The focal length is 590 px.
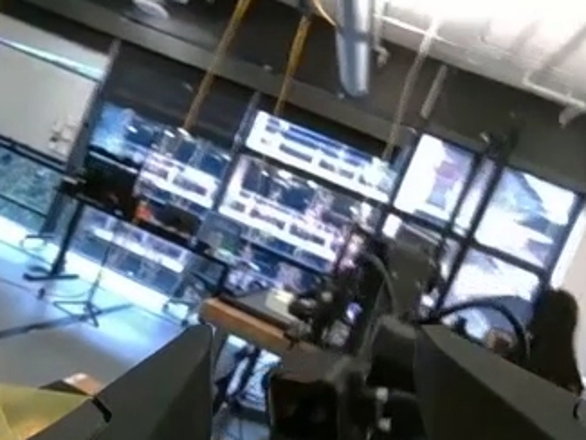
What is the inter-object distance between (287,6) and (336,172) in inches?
56.66

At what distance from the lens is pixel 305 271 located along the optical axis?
466.1 cm

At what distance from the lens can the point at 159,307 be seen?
4.665m

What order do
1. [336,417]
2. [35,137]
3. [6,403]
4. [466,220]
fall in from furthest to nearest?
[35,137], [466,220], [6,403], [336,417]

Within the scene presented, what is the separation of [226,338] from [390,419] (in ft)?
6.276

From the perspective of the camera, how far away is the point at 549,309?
2523 mm

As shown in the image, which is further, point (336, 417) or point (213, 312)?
point (213, 312)

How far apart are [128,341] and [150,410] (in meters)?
4.203

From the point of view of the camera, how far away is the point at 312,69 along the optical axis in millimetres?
4838

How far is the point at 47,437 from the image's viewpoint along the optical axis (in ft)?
0.203

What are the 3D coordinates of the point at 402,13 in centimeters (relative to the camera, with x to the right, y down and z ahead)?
(81.0, -152.9, 446.5)

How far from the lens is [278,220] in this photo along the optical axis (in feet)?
15.502

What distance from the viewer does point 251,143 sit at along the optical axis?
4796mm

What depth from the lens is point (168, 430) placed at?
7.0cm

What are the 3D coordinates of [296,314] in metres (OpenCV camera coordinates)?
(0.011, 0.352, 2.156)

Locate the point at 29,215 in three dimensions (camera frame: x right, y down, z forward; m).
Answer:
(-2.282, -0.040, 4.943)

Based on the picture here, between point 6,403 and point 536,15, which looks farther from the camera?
point 536,15

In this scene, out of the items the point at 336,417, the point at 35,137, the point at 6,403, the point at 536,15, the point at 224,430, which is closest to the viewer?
the point at 336,417

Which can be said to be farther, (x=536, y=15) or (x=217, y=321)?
(x=536, y=15)

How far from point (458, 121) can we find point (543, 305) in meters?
2.534

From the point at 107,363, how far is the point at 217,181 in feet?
6.008

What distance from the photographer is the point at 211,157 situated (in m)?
4.808

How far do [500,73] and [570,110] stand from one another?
640mm
